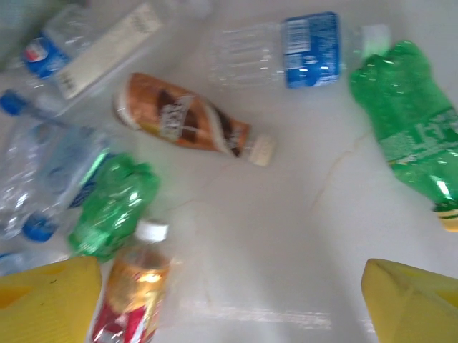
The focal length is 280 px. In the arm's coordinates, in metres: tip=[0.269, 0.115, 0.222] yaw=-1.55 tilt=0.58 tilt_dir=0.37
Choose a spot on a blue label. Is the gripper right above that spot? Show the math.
Blue label: pixel (310, 36)
Where the gripper would land: (272, 218)
Gap right in the image ≈ 0.036 m
Gap up in the image ≈ 0.157 m
Image right, in the arm's axes = (cos(yaw), sin(yaw)) = (cos(-1.55), sin(-1.55)) = (0.021, -1.000)
Image up, in the arm's axes = (-sin(yaw), cos(yaw)) = (1.000, 0.021)
Move = gap right * image right + gap up * image up = 0.036 * (0.021, -1.000) + 0.157 * (1.000, 0.021) = (0.158, -0.033) m
Target = tip + move = (0.269, 0.115) + (0.158, -0.033) = (0.427, 0.082) m
Distance to move = sqrt(0.158^2 + (-0.033)^2) = 0.161 m
Lined up (within 0.02 m)? 0.161 >= 0.02, so no
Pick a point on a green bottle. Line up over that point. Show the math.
Green bottle: pixel (127, 185)
Where the gripper would land: (272, 218)
Gap right in the image ≈ -0.137 m
Gap up in the image ≈ 0.032 m
Image right, in the arm's axes = (cos(yaw), sin(yaw)) = (cos(-1.55), sin(-1.55)) = (0.021, -1.000)
Image up, in the arm's axes = (-sin(yaw), cos(yaw)) = (1.000, 0.021)
Move = gap right * image right + gap up * image up = -0.137 * (0.021, -1.000) + 0.032 * (1.000, 0.021) = (0.029, 0.138) m
Target = tip + move = (0.269, 0.115) + (0.029, 0.138) = (0.298, 0.253) m
Distance to move = sqrt(0.029^2 + 0.138^2) = 0.141 m
Lined up before the move (within 0.02 m)? 0.141 >= 0.02, so no
